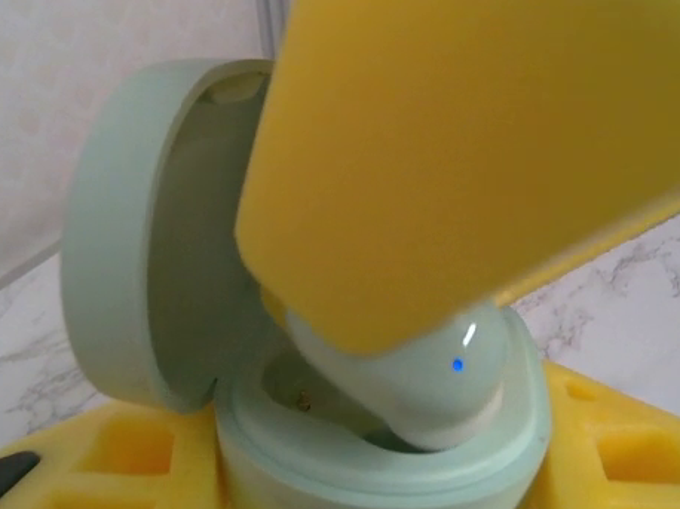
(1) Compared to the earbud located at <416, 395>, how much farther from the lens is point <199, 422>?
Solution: ~0.024 metres
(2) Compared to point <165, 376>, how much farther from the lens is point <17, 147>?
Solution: ~0.503 metres
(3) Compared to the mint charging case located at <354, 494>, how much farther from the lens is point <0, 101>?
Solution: ~0.483 metres
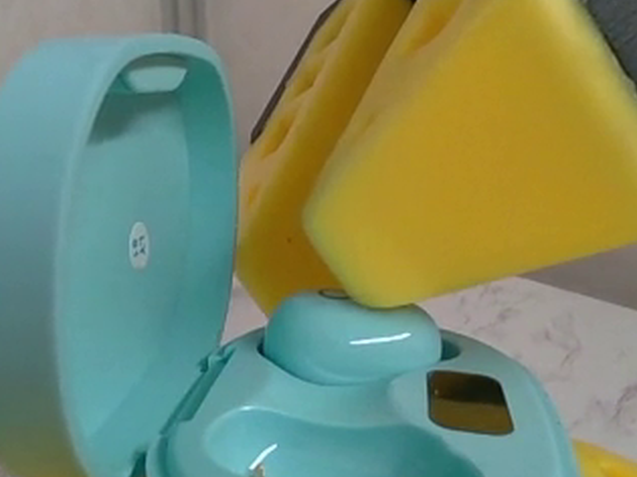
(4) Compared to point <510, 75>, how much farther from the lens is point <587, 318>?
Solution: ~0.602 metres
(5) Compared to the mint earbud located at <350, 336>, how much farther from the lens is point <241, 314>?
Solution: ~0.585 metres
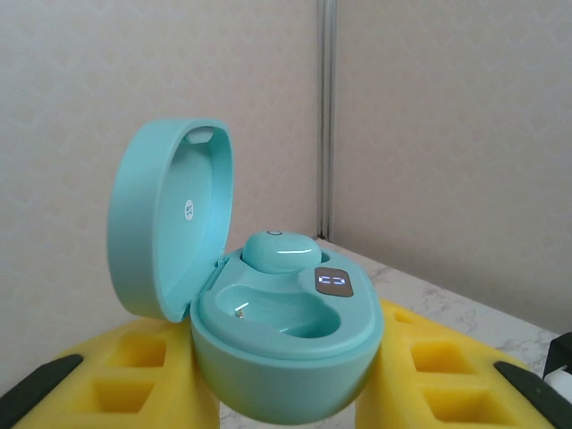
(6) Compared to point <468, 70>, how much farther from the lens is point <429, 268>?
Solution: ~0.202 metres
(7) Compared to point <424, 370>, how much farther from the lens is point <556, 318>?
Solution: ~0.648 metres
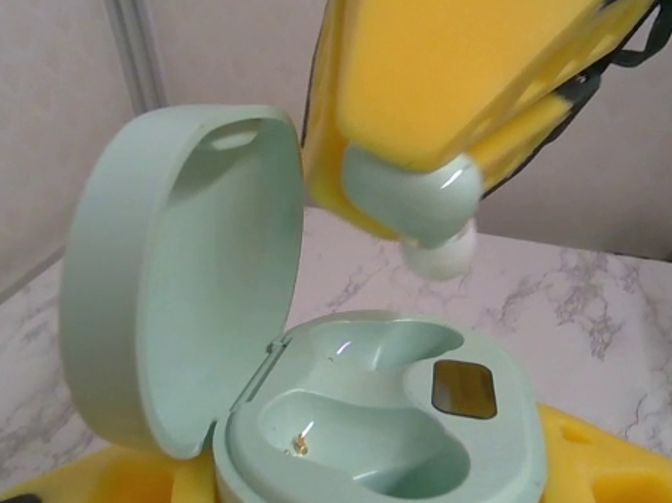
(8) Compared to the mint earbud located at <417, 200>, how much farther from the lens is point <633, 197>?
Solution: ~0.592 metres
